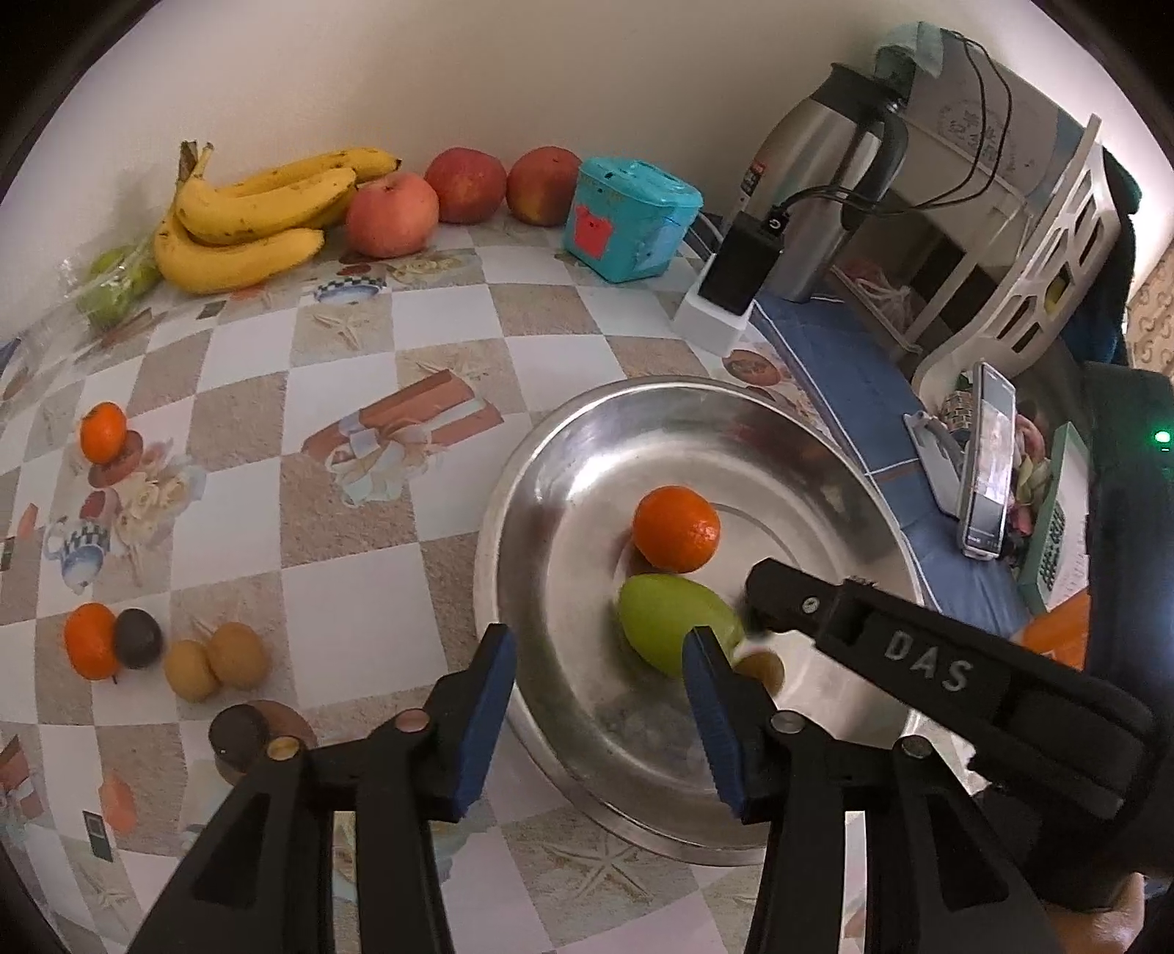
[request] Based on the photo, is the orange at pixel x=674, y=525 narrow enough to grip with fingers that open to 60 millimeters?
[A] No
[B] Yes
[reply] B
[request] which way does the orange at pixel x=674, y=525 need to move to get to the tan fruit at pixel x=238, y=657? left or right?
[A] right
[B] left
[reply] B
